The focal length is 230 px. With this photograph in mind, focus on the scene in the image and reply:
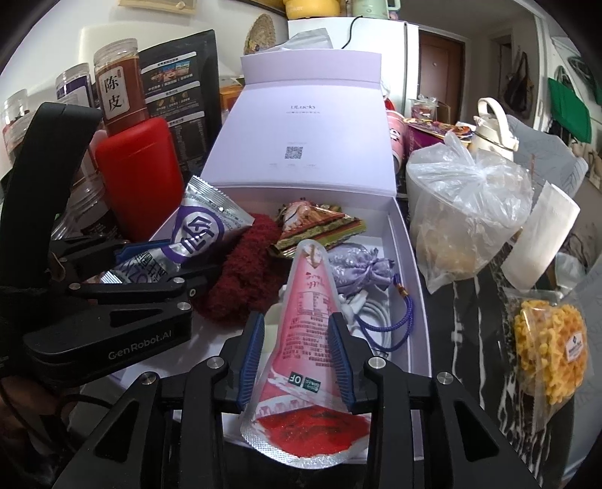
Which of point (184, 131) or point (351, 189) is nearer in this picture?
point (351, 189)

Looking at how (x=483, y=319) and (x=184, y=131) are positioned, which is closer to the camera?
(x=483, y=319)

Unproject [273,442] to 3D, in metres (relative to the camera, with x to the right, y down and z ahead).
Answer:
(-0.009, 0.073, 0.070)

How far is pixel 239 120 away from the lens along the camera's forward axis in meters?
0.27

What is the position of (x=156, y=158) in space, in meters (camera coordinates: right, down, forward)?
(-0.154, -0.108, 0.206)

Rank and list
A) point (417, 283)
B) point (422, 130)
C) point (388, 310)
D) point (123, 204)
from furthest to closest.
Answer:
point (422, 130)
point (123, 204)
point (388, 310)
point (417, 283)

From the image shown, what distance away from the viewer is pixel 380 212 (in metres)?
0.23

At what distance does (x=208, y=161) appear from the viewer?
10.11 inches

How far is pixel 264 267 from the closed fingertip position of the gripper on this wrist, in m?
0.06

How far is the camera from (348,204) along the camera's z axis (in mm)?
227

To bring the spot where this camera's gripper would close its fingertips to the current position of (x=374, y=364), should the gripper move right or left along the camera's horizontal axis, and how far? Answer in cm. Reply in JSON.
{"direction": "right", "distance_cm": 2.7}

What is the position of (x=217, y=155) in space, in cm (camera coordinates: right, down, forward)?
(-9.7, -12.7, 25.7)

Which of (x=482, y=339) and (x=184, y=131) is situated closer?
(x=482, y=339)

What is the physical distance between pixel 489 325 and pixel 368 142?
0.766ft

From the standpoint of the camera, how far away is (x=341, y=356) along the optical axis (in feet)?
0.27

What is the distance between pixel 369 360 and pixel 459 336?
5.80 inches

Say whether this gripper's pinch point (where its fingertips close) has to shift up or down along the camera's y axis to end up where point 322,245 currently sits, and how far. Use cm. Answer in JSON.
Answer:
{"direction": "up", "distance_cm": 4.6}

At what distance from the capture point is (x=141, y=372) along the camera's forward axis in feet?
0.47

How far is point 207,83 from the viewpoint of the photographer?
0.791 ft

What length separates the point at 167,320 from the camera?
0.09 meters

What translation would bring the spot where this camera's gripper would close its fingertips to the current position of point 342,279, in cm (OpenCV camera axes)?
(3.4, -1.9, 4.3)

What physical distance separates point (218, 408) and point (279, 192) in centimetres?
21.0

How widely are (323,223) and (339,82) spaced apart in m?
0.26

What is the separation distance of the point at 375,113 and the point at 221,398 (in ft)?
1.06

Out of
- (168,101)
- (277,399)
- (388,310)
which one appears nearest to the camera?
(277,399)

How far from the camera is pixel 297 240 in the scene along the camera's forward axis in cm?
18.1

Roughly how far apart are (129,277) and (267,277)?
10.4 cm
